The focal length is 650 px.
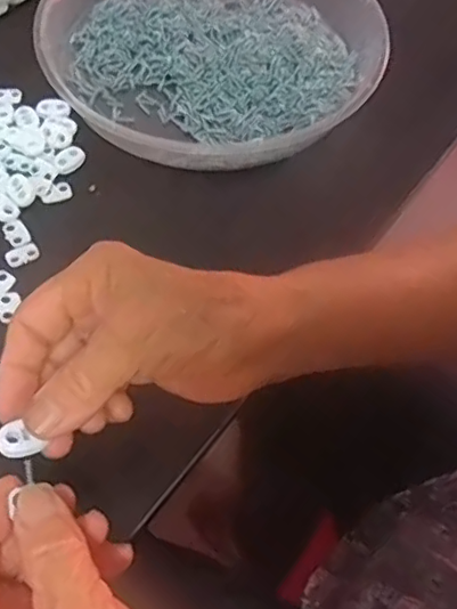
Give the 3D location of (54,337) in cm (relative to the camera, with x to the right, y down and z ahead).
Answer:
(-7.5, 1.4, 27.6)

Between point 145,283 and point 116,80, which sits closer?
point 145,283

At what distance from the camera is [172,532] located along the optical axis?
942 mm

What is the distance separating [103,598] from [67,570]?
0.049 ft

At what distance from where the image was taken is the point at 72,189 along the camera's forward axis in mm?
396

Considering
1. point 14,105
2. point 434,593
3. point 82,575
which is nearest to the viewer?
point 82,575

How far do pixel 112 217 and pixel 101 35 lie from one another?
0.529 ft

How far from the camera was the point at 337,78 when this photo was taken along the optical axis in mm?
452

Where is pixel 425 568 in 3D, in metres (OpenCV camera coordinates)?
(0.100, 0.135, 0.353)

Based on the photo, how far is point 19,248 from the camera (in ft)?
1.210

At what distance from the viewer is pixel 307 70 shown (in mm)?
451

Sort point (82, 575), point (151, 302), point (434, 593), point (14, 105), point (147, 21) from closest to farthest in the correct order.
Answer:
point (82, 575) < point (151, 302) < point (434, 593) < point (14, 105) < point (147, 21)

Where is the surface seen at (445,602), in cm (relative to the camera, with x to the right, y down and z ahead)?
(10.1, 13.9, 32.6)

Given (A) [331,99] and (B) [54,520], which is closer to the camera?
(B) [54,520]

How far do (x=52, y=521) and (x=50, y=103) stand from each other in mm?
286

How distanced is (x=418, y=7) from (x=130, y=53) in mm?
541

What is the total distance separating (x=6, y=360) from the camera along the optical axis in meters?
0.270

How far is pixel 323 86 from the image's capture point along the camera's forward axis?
445 mm

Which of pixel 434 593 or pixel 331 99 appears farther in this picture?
pixel 331 99

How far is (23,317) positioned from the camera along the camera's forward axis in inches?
10.69

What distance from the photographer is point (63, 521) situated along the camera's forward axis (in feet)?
0.794

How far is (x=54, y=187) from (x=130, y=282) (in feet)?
0.533

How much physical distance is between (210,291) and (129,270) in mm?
35
